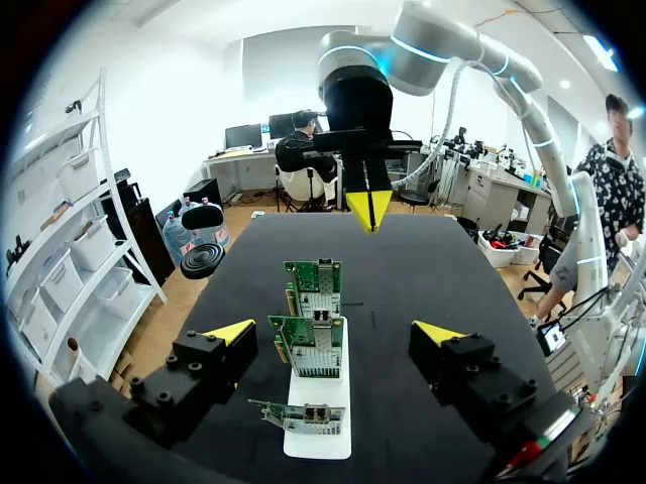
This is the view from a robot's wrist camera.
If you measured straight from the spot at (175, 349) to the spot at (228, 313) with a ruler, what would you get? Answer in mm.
about 324 mm
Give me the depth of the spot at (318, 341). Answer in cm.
about 17.6 cm
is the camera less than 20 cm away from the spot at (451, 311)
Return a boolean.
false
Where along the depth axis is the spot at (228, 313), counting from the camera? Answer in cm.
about 34.5 cm
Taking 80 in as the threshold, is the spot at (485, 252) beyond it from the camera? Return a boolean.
false
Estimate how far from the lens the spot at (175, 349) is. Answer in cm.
about 6.0 cm
